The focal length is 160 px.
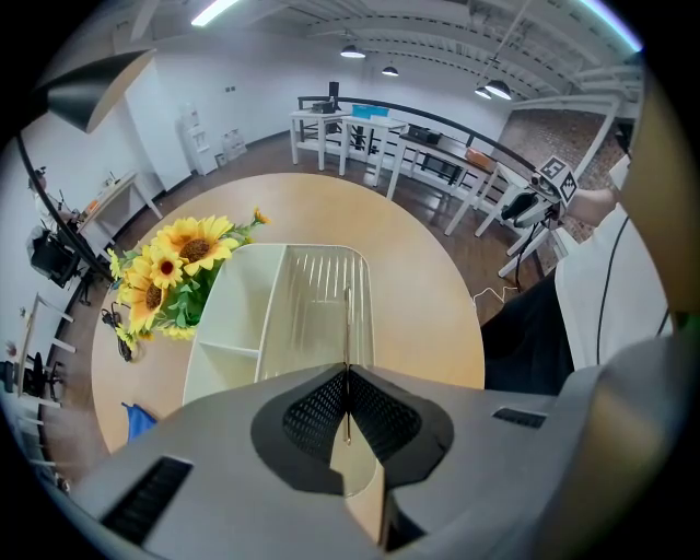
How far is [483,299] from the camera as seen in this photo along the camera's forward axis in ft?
3.969

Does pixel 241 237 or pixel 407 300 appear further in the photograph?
pixel 407 300

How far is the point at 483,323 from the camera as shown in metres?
1.088

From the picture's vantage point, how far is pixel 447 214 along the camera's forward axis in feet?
6.022

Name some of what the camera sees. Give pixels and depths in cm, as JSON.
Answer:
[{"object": "cream box", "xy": [224, 329], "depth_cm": 13.7}]

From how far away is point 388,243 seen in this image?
14.08 inches

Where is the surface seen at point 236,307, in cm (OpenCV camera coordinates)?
(-12.6, 3.4, 16.2)

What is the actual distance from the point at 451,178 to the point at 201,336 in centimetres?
306.0

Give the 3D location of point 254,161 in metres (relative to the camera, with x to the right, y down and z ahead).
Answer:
(-1.682, -2.048, 2.317)

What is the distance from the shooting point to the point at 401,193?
6.497ft

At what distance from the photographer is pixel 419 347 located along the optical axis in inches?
9.48

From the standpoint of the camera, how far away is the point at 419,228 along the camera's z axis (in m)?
0.400

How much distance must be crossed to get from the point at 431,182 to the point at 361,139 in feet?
4.536

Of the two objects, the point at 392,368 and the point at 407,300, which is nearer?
the point at 392,368

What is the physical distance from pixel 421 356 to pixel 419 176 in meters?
2.808

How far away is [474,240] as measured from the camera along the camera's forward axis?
1627mm

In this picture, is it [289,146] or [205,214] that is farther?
[289,146]

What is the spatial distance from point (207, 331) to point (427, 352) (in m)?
0.284
